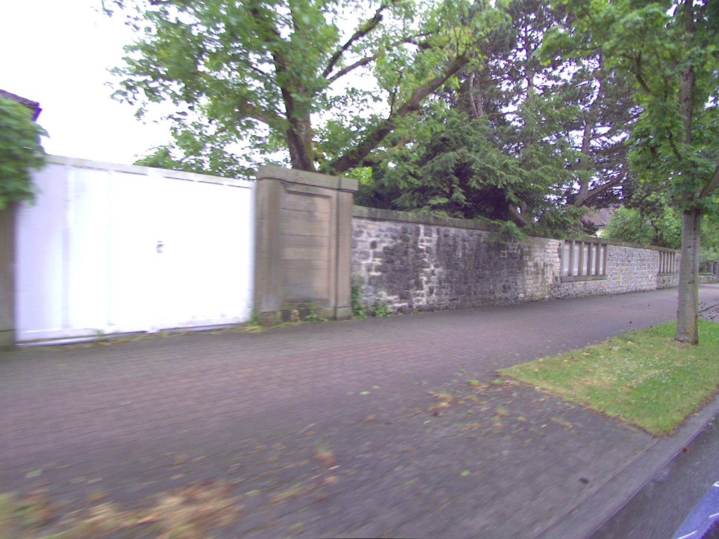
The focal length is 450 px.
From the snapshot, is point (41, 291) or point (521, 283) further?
point (521, 283)

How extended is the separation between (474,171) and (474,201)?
118 cm

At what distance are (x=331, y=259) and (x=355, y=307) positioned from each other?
111 centimetres

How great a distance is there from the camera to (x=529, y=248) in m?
13.0

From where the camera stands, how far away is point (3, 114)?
4.88m

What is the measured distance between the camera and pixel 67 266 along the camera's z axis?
18.5 ft

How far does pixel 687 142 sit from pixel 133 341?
31.1 feet

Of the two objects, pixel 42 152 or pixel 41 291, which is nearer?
pixel 42 152

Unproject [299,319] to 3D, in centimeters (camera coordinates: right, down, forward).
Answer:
(-100, 81, 748)

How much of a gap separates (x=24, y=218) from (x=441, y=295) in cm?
768

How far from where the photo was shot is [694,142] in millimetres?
8193

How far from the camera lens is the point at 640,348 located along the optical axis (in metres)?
7.30

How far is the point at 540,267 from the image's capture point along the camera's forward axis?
44.4 ft

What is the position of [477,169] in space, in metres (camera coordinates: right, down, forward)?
(2.92, -2.38, 10.93)

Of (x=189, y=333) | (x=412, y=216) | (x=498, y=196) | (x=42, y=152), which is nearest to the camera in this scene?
(x=42, y=152)

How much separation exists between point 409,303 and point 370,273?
4.20 ft

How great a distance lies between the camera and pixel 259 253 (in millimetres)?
7093

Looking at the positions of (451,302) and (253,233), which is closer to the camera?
(253,233)

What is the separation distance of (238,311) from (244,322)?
19 cm

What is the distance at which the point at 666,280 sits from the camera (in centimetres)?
2581

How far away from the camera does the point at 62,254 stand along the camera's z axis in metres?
5.62

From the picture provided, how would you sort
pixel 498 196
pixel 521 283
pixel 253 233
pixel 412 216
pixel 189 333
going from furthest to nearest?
pixel 498 196
pixel 521 283
pixel 412 216
pixel 253 233
pixel 189 333

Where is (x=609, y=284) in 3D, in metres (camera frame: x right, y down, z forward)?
(10.43, 0.58, 18.36)
